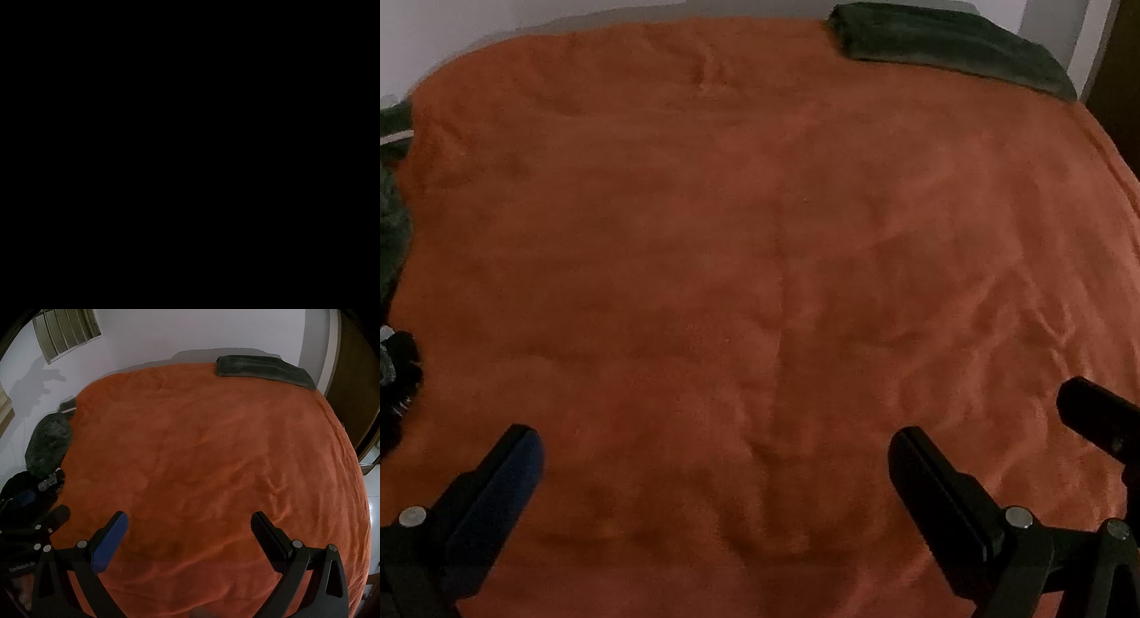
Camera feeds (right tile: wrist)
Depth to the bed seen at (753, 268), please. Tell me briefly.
Around 15.4 in.

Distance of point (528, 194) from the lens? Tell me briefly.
It's 17.1 in away.

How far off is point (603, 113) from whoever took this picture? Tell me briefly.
About 20.5 in.

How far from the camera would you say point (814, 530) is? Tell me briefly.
It's 10.9 in away.

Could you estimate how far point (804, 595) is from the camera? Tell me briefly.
9.8 in, roughly.

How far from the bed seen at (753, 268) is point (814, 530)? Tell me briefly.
Estimated: 9.4 in.

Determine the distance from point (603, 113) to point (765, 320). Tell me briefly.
My estimate is 15.8 in.

